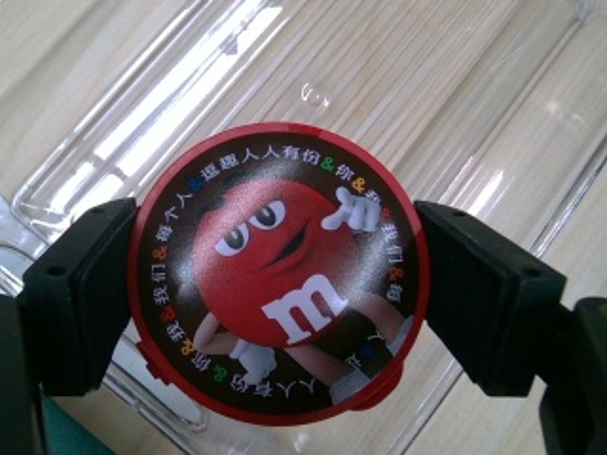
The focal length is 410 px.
Q1. What's the distance from my viewpoint to the round red candy tin at column 277, row 254 (centimetres)?
A1. 7.3 cm

Q2. Looking at the round red candy tin at column 277, row 254, how wide is it (centimetres)?
A2. 5.4 cm

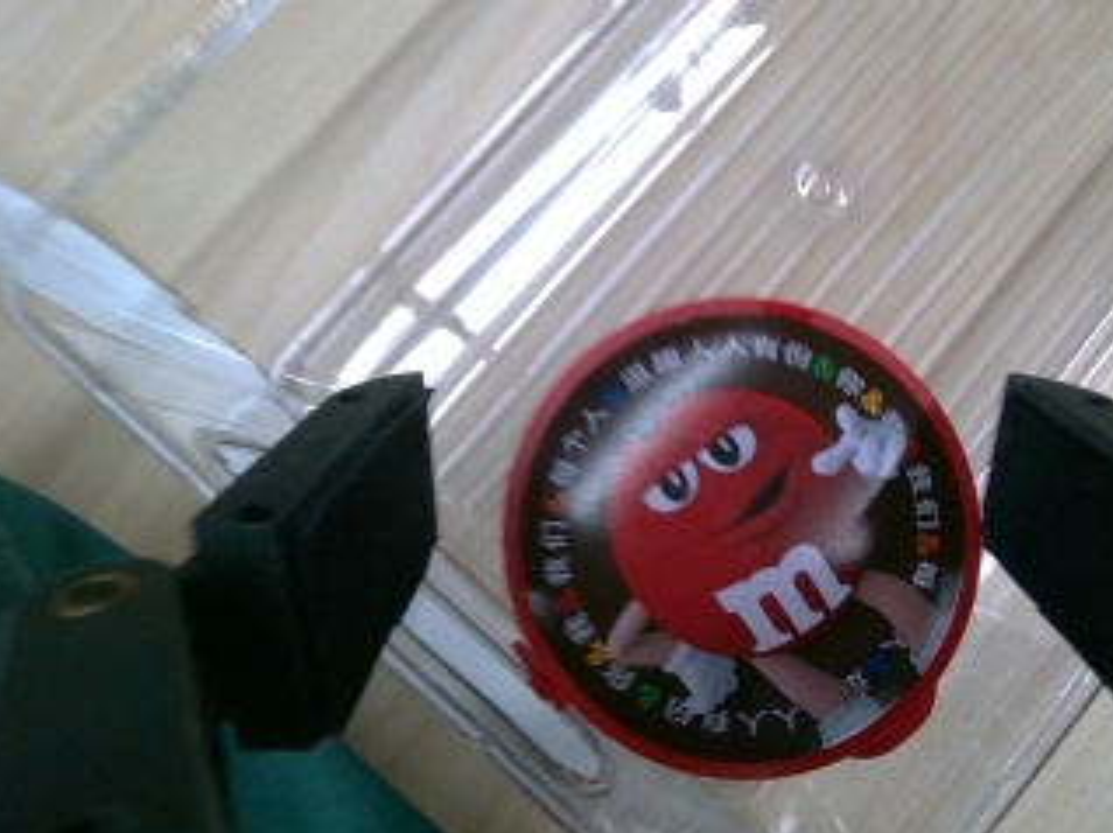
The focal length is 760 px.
Q3. What's the distance from my viewpoint to the round red candy tin at column 743, row 516 (centimetres)?
A3. 8.6 cm

